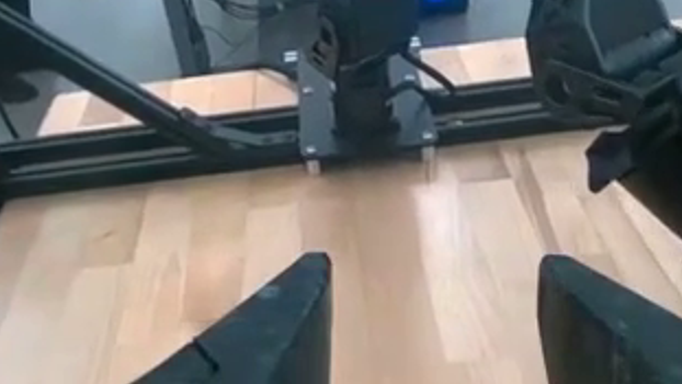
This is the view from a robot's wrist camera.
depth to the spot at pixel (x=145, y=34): 279.7cm.
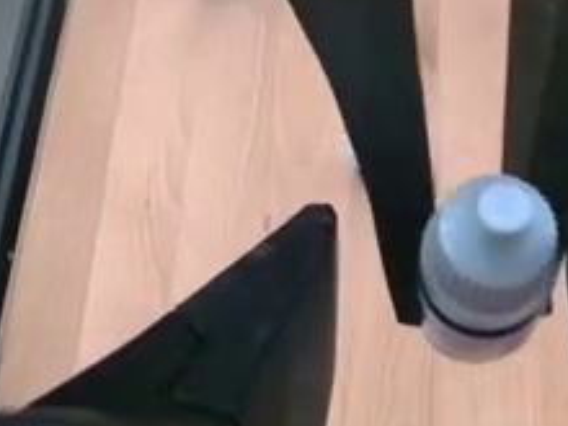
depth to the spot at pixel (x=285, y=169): 46.0cm.
